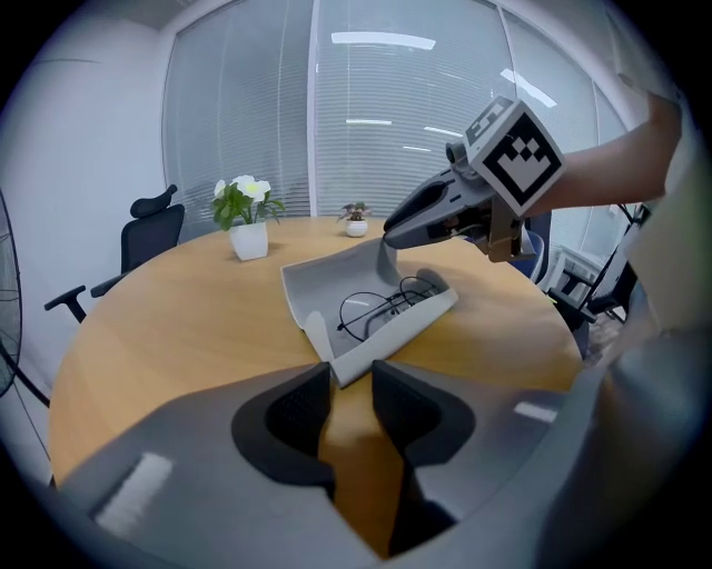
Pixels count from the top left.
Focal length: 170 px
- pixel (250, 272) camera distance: 9.9 in.
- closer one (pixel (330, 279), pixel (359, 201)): Pixel (330, 279).
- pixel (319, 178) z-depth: 29.1 in.
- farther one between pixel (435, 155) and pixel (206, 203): Pixel (206, 203).
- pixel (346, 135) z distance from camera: 24.9 in.
